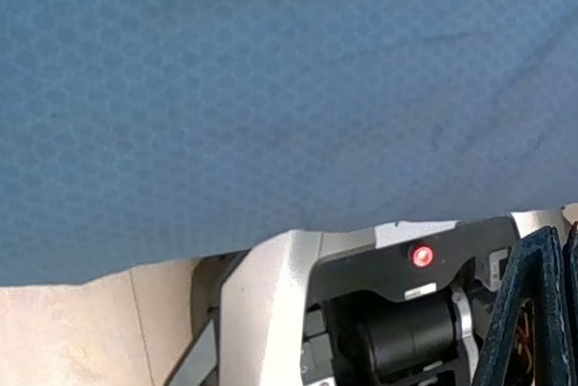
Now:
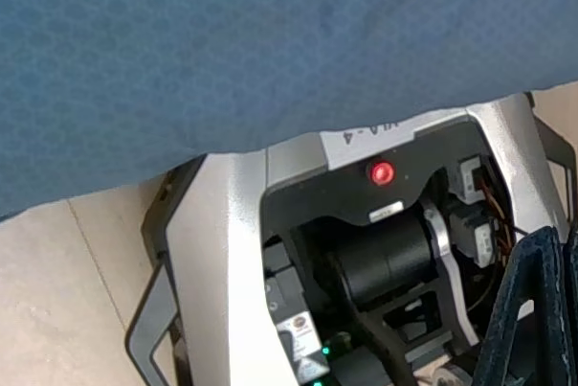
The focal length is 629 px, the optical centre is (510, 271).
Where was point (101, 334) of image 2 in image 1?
[128, 379]
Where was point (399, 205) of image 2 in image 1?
[432, 286]
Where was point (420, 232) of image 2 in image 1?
[447, 313]
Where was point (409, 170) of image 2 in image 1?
[446, 256]
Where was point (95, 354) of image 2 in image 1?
out of view
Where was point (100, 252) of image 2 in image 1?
[143, 300]
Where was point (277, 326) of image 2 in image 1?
out of view
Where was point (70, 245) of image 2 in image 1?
[118, 291]
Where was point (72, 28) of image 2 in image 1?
[245, 129]
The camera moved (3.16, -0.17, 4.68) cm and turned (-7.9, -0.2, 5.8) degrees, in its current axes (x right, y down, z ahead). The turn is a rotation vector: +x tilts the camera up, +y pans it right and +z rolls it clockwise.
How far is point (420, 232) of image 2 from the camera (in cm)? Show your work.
Match in image 1: (447, 313)
Lens distortion: small
With the camera's turn undone = (447, 313) rotated by (7.9, 0.2, -5.8) degrees = (449, 232)
Disparity in x = 449 − 420 = 29 px
Pixels from centre = 449 − 510 = -61 px
Depth = (focal length × move right − pixels from centre × move ahead) / disparity = (629 × 3.16 − (-61) × 4.68) / 29 = (1987.64 − (-285.48)) / 29 = 2273.12 / 29 = 78.4 cm
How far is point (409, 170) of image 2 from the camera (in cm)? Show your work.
Match in image 1: (446, 256)
Lens distortion: small
With the camera's turn undone = (446, 256) rotated by (7.9, 0.2, -5.8) degrees = (442, 175)
Disparity in x = 442 − 409 = 33 px
Pixels from centre = 442 − 510 = -68 px
Depth = (focal length × move right − pixels from centre × move ahead) / disparity = (629 × 3.16 − (-68) × 4.68) / 33 = (1987.64 − (-318.24)) / 33 = 2305.88 / 33 = 69.9 cm
